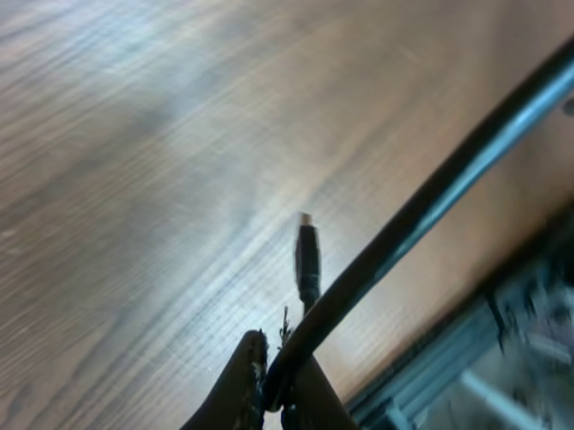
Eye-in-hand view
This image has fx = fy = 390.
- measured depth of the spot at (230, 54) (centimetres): 23.8
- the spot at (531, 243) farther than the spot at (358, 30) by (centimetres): 12.0
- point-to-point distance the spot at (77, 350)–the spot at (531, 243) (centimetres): 40.7
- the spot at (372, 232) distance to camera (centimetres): 31.5
